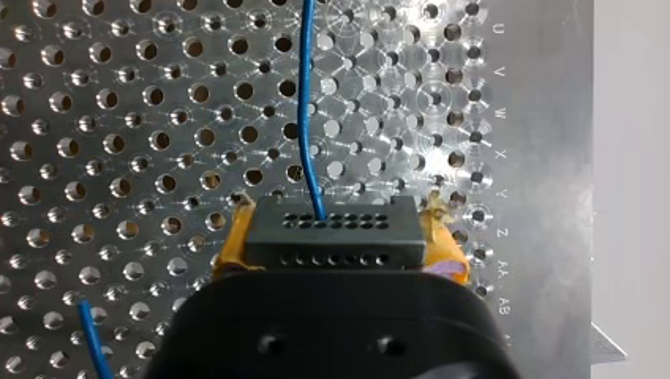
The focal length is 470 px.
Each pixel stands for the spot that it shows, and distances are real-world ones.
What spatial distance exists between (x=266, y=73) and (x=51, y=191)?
11.2cm

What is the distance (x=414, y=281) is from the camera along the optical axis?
84 millimetres

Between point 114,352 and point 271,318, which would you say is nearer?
point 271,318

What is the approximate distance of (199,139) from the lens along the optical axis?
22.0 cm

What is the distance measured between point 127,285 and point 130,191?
45mm

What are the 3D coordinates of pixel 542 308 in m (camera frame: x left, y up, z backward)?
(-0.112, -0.060, -0.253)

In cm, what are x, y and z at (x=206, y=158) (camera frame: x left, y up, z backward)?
(6.0, 1.7, -22.2)

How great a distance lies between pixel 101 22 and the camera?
0.21 m

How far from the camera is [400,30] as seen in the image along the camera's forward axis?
224 mm

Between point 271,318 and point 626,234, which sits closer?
point 271,318

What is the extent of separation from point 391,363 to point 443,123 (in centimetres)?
18.0

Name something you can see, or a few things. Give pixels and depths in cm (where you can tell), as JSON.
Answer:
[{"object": "blue cable", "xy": [304, 95]}, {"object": "black connector", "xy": [329, 231], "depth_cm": 11.1}]

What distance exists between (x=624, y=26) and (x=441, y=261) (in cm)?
20.7

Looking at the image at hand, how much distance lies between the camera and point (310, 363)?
0.07m

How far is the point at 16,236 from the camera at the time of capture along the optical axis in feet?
0.71

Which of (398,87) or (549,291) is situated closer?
(398,87)

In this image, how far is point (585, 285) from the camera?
0.25 m

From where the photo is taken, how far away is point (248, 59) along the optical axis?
0.22 metres
